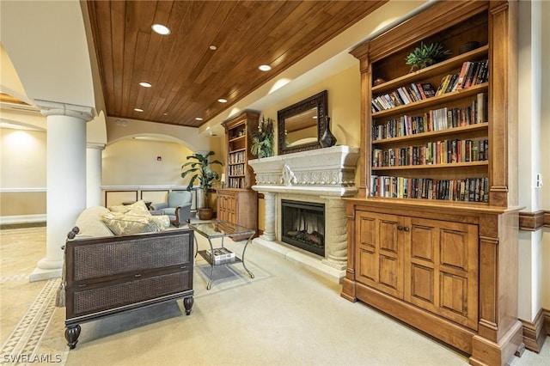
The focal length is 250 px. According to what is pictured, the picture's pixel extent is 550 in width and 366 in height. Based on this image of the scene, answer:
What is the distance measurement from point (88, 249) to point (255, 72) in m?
3.13

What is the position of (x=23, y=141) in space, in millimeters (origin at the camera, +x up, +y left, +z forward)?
(1138, 6861, 6707)

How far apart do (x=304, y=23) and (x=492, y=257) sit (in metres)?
2.61

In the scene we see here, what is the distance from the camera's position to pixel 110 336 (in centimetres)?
192

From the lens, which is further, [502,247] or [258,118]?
[258,118]

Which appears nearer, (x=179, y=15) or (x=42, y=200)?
(x=179, y=15)

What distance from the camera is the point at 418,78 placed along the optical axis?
2328 mm

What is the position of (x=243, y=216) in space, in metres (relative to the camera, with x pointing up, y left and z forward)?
(-0.70, 0.65, 5.07)

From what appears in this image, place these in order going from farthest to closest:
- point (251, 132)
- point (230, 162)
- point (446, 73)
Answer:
point (230, 162)
point (251, 132)
point (446, 73)

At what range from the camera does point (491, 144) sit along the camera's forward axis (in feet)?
5.67

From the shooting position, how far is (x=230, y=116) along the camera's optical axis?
17.5 ft

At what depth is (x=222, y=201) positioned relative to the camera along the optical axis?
587 centimetres

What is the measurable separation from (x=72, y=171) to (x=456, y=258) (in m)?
4.24

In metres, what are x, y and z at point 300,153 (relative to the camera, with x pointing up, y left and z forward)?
(0.42, -0.36, 3.50)

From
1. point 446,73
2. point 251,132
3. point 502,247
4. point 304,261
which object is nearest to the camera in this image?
point 502,247

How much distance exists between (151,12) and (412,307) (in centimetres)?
355

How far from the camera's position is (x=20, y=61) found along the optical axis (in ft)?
7.38

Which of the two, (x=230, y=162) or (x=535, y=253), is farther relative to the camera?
(x=230, y=162)

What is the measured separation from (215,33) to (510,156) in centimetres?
291

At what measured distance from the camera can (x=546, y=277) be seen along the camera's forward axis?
6.31 ft

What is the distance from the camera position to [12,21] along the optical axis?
1.80 meters

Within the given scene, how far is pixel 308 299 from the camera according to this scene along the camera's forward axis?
2527mm

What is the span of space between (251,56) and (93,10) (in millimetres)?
1687
